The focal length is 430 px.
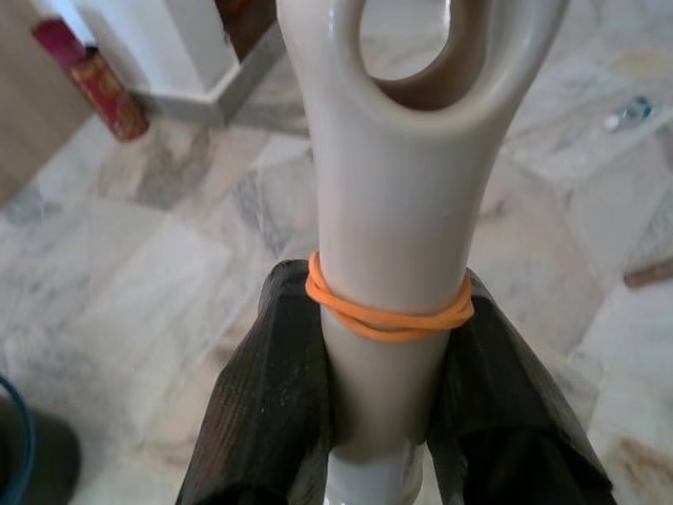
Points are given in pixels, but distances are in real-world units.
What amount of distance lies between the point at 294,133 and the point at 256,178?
0.17 meters

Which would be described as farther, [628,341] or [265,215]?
[265,215]

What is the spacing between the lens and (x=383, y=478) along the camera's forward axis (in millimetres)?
75

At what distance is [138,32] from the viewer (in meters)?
1.00

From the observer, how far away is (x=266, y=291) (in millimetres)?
82

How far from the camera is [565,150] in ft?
3.17

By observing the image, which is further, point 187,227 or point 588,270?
point 187,227

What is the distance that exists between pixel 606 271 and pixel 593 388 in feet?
0.76

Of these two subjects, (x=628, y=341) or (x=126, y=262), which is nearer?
(x=628, y=341)

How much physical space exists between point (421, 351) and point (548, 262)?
867 millimetres

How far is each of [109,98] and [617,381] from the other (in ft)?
4.20

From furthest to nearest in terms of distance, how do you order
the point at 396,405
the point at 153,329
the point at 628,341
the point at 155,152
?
1. the point at 155,152
2. the point at 153,329
3. the point at 628,341
4. the point at 396,405

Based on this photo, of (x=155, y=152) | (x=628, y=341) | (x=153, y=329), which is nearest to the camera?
(x=628, y=341)

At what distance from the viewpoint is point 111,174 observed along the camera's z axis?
1.14 metres

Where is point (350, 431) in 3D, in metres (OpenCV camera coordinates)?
(0.002, 0.031, 0.072)

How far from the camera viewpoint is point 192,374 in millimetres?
824

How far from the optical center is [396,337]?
2.24 inches

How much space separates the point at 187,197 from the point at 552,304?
0.84 metres

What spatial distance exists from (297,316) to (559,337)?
2.650 ft

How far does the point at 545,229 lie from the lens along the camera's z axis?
0.87m

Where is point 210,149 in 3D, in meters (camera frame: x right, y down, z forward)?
(-0.346, -0.266, 1.132)

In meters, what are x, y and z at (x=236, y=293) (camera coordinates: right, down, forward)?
(-0.220, 0.089, 0.893)

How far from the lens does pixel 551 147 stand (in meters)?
0.98
